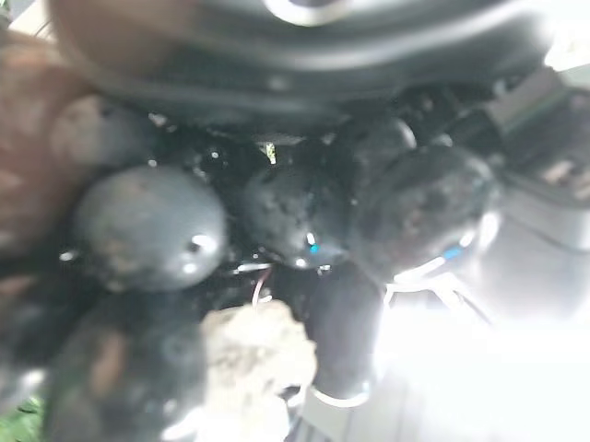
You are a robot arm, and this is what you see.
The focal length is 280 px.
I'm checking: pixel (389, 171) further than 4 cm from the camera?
yes
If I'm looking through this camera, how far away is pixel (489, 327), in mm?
About 67 mm.
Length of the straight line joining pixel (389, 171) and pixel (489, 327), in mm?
Around 44 mm, point to point.
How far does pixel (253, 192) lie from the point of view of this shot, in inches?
Depth: 2.7 in.
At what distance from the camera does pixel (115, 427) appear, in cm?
Its depth is about 4.4 cm.
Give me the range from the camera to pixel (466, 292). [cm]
It's about 6.8 cm away.
